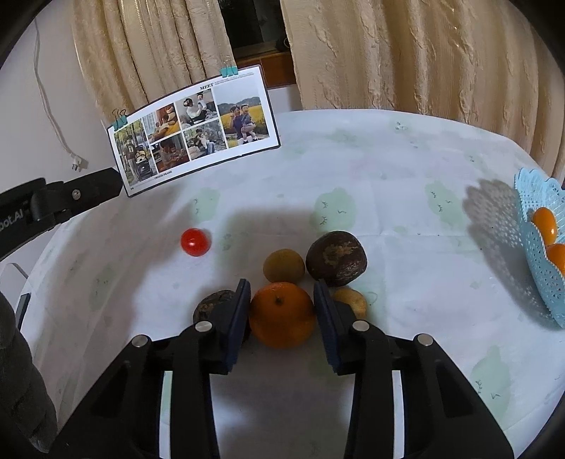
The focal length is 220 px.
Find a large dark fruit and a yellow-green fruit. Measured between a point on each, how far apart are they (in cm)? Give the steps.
Large dark fruit: pixel (336, 258), depth: about 13.8 cm
Yellow-green fruit: pixel (283, 265), depth: about 14.6 cm
Difference in the image plane: about 3.5 cm
Depth difference = 14.6 - 13.8 = 0.8 cm
Distance = sqrt(difference in the image plane^2 + depth difference^2) = sqrt(3.5^2 + 0.8^2) = 3.6 cm
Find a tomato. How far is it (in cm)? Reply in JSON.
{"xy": [195, 243], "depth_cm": 18.0}
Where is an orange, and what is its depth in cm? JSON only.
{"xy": [281, 309], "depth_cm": 10.9}
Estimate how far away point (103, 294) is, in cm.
17.6
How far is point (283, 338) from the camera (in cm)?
10.6
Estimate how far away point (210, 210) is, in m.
0.240
